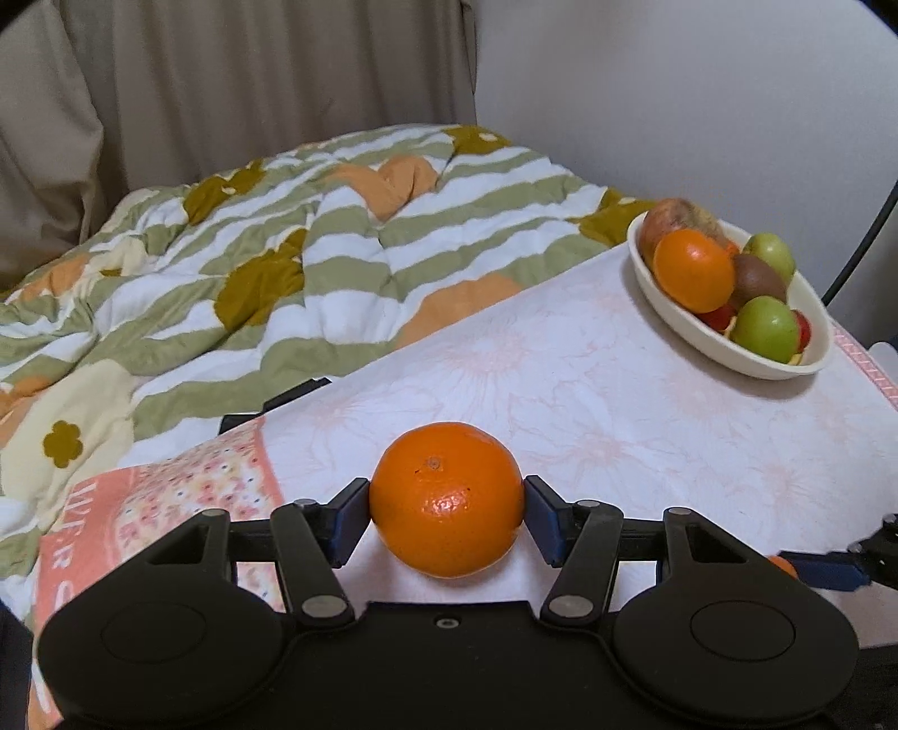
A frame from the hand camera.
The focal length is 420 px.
Query: To move the brownish fruit located at (672, 214) toward the frame edge it is already nearest, should the wrist yaw right or left?
Result: left
Query: Splitting the picture with one vertical line so the mandarin located at (447, 490) and the brownish fruit located at (672, 214) land on different sides, which side gets the brownish fruit located at (672, 214): left or right?
Result: right
Query: With image rows numbered from the top starting at zero, is the row number of the mandarin located at (447, 490) larger than that of the brownish fruit located at (672, 214)?
Result: yes
Query: If this photo were converted to a disparity image with closer points shown lighter, which would be darker, the brownish fruit located at (672, 214) or the mandarin located at (447, 490)?
Result: the brownish fruit
